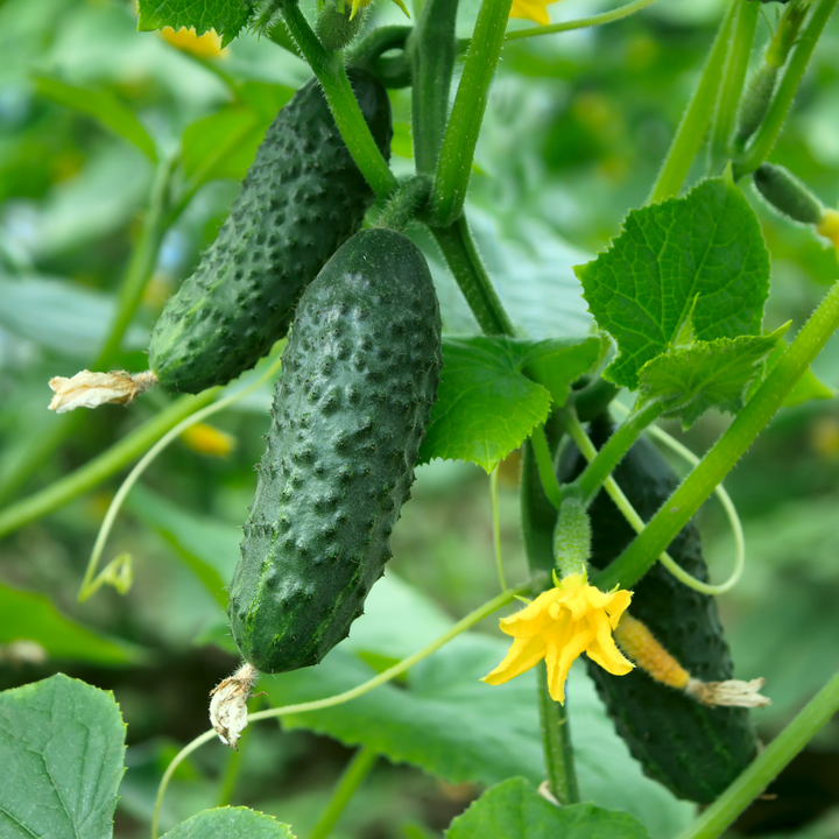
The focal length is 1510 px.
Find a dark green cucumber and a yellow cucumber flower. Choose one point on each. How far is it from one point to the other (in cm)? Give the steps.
Dark green cucumber: pixel (336, 451), depth ≈ 36.9 cm
Yellow cucumber flower: pixel (564, 633), depth ≈ 37.0 cm
Offset in the image plane ≈ 7.2 cm
Depth offset = 37.0 − 36.9 = 0.1 cm
Total distance = √(offset in the image plane² + depth offset²) = √(7.2² + 0.1²) = 7.2 cm
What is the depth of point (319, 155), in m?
0.418
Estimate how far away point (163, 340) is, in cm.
41.6
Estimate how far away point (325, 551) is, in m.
0.366
